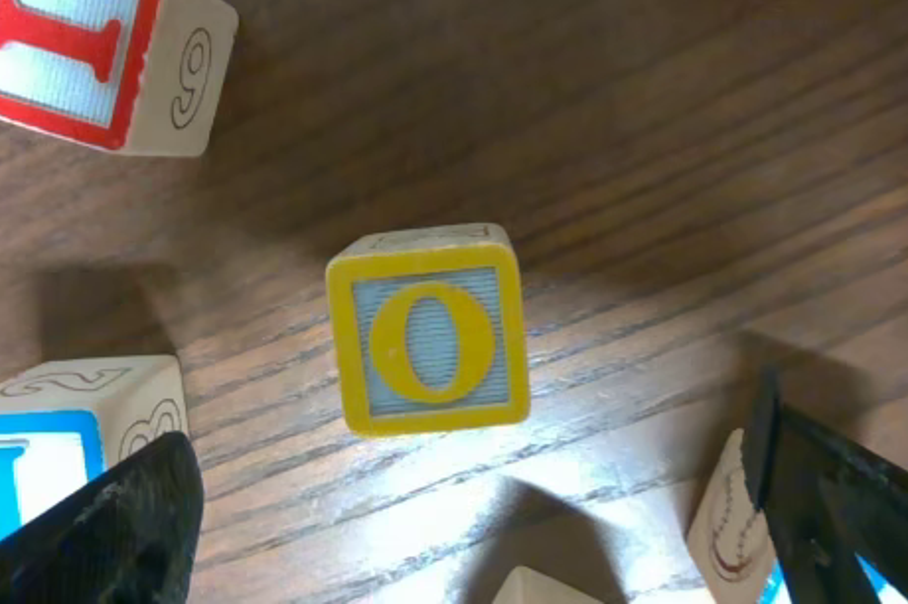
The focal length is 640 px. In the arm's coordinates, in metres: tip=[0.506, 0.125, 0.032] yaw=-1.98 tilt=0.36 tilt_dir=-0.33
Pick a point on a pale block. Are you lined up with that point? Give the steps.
Pale block: at (26, 439)
Where the gripper would land: (466, 402)
Offset right in the image ≈ -0.070 m
Offset up in the image ≈ 0.002 m
Image right, in the arm's axes = (cos(yaw), sin(yaw)) = (cos(-1.98), sin(-1.98)) = (-0.398, -0.917)
Image up, in the arm's axes = (-sin(yaw), cos(yaw)) = (0.917, -0.398)
Move = offset right × image right + offset up × image up = -0.070 × (-0.398, -0.917) + 0.002 × (0.917, -0.398) = (0.030, 0.063) m
Target = tip + move = (0.506, 0.125) + (0.030, 0.063) = (0.536, 0.188) m
Distance to move = √(0.030² + 0.063²) = 0.070 m
Lined up (within 0.02 m)? 0.070 ≥ 0.02, so no
